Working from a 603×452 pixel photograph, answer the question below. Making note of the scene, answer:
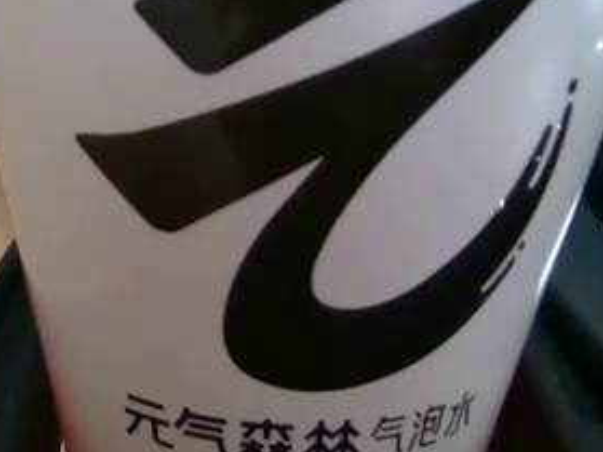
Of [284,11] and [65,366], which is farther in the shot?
[65,366]

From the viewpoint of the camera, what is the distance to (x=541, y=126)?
0.214ft

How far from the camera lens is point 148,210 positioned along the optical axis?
0.202 feet

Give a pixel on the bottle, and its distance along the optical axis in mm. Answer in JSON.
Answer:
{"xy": [310, 176], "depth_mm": 60}

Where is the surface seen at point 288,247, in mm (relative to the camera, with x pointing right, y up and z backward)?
(-1, -2, -63)

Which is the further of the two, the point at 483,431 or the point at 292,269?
the point at 483,431

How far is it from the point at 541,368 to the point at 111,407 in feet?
0.166

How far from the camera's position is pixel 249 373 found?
0.224ft

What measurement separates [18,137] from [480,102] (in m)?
0.041

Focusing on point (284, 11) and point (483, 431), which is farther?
point (483, 431)

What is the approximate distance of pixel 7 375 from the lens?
0.266 ft

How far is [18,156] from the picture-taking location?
0.065 metres

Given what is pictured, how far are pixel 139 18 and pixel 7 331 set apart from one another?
0.167 ft

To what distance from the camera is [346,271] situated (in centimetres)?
6.5

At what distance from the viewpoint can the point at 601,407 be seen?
0.087 metres

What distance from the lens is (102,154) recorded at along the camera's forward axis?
0.197ft

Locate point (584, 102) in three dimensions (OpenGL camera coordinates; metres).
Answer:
(0.025, 0.011, -0.068)

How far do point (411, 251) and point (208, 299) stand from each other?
19 millimetres
